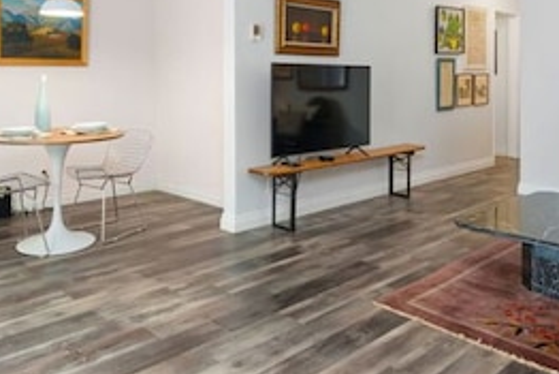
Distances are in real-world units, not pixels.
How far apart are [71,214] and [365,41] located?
320 cm

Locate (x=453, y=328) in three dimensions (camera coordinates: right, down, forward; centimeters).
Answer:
(84, 64, 286)

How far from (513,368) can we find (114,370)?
1682 mm

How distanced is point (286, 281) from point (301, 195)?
1606mm

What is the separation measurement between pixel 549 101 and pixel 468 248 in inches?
92.4

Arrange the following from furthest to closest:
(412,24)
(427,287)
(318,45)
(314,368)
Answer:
(412,24), (318,45), (427,287), (314,368)

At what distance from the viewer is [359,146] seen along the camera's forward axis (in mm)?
5111

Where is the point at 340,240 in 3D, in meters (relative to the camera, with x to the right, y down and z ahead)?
(0.45, 0.35, 4.24)

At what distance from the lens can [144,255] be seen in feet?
12.8

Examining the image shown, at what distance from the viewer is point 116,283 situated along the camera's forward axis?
134 inches

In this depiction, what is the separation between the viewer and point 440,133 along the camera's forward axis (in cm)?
645

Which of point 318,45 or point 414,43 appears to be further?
point 414,43

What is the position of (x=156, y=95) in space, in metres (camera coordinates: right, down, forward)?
(-1.30, -1.01, 5.70)

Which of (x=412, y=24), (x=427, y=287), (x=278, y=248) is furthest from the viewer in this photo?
(x=412, y=24)

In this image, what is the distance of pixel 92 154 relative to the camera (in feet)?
17.5

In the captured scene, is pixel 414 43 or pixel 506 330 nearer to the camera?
pixel 506 330

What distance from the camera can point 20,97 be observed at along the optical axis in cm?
482

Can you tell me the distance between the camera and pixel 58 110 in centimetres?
506

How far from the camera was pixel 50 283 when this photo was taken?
342 centimetres

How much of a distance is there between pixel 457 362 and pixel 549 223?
47.9 inches

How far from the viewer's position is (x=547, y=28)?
5.30 metres

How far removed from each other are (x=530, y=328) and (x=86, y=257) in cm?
272

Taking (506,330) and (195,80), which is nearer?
(506,330)
